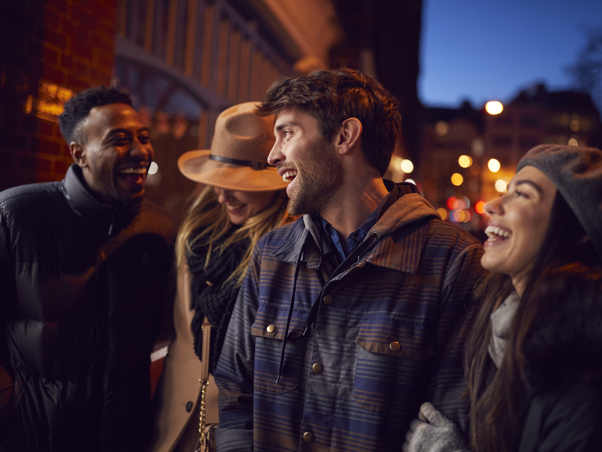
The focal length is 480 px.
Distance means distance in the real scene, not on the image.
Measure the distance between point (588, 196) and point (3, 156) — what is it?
327cm

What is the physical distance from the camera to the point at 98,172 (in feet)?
8.92

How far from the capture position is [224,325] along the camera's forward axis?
8.47ft

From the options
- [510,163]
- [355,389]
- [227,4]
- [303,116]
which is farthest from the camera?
[510,163]

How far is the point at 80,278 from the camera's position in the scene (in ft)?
8.24

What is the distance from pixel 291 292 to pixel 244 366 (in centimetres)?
44

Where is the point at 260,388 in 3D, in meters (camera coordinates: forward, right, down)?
(2.02, -0.17, 0.69)

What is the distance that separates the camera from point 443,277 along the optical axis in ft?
6.14

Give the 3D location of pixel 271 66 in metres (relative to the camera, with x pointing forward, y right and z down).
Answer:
(8.10, -0.50, -2.72)

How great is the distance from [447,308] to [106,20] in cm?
367

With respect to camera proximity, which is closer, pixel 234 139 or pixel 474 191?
pixel 234 139

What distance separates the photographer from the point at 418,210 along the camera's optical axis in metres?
2.02

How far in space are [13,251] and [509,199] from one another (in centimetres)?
233

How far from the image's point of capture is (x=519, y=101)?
74992mm

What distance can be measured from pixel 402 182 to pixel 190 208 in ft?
4.64

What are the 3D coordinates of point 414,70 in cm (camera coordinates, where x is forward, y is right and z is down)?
(3080, 740, -1016)

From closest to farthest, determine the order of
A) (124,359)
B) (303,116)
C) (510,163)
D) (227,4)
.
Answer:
(303,116)
(124,359)
(227,4)
(510,163)

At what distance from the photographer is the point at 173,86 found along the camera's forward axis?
5.69 m

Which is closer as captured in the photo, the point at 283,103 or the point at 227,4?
the point at 283,103

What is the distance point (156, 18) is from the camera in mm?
4971

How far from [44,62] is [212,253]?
1.92 meters

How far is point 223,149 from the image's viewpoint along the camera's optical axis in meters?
2.95
